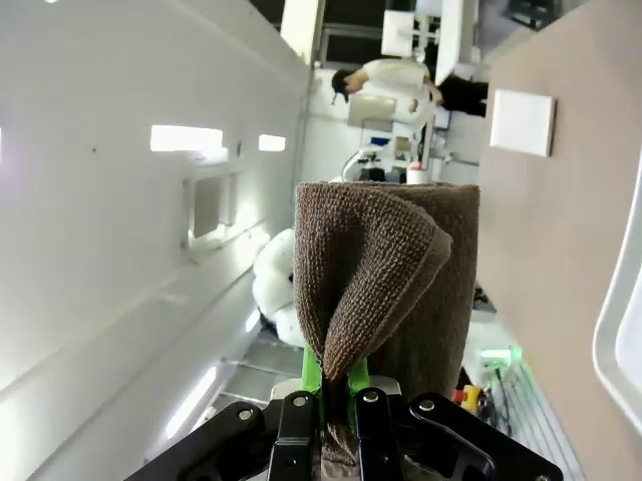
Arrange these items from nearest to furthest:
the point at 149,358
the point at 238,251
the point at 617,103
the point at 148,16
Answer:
the point at 617,103 → the point at 148,16 → the point at 149,358 → the point at 238,251

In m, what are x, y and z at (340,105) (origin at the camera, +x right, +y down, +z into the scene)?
(0.286, -2.097, 5.141)

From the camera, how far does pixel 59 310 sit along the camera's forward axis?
1566 millimetres

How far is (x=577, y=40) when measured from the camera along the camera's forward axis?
16.04 inches

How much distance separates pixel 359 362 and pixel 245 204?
3.91m

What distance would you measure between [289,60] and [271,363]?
395.1 centimetres

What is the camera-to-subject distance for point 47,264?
1.47 meters

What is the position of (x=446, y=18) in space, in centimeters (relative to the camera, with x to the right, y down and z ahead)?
(69.6, -126.9, 166.8)

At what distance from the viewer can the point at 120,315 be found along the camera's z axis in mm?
2095

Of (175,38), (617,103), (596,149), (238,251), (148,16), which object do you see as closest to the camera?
(617,103)

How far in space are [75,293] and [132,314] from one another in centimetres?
57.1

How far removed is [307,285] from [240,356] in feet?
14.17

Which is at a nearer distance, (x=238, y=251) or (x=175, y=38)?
(x=175, y=38)

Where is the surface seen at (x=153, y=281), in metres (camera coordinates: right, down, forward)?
(-1.201, 0.241, 2.443)

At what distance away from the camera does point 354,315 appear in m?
0.12

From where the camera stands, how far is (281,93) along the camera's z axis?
439.3cm

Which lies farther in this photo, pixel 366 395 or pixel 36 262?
pixel 36 262

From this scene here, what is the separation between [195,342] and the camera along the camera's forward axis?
3102mm

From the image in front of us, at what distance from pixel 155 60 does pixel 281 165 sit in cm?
285.2

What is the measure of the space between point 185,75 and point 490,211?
2.42m

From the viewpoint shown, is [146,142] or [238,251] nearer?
[146,142]

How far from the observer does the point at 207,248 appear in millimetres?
3182

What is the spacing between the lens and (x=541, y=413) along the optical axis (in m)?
0.61
